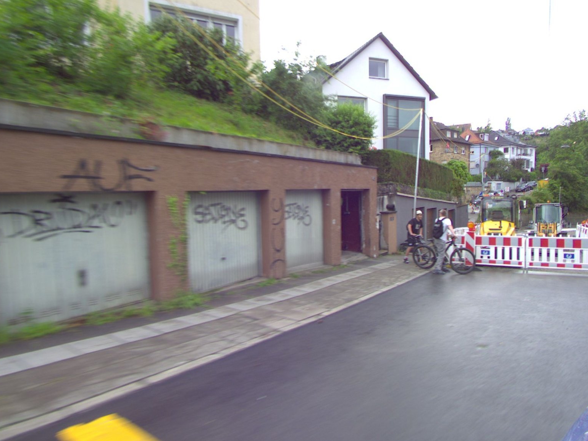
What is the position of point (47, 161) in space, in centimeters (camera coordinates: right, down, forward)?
(-319, -74, 493)

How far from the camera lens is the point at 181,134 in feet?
23.6

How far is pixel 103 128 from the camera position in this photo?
5.78m

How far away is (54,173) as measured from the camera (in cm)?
500

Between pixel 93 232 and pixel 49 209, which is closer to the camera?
pixel 49 209

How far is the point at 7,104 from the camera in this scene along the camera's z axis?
4.96 m

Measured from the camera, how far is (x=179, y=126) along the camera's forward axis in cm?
714

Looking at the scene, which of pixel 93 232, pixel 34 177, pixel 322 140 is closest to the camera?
pixel 34 177

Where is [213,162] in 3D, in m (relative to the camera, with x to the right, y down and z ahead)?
(-1.53, -1.07, 7.19)

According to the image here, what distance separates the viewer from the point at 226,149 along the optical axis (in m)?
7.37

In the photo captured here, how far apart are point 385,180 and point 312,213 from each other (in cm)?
711

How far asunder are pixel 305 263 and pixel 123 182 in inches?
229

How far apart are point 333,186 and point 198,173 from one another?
5.03 meters

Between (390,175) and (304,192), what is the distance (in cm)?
752

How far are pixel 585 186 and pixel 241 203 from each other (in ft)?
232

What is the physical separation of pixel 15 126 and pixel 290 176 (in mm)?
5665

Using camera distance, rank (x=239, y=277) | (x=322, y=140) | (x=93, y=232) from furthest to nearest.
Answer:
1. (x=322, y=140)
2. (x=239, y=277)
3. (x=93, y=232)

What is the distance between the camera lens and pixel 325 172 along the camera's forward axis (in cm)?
1063

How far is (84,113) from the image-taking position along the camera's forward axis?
571cm

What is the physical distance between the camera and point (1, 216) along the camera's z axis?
189 inches

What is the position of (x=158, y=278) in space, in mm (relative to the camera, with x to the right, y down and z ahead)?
(-2276, 944, 6395)
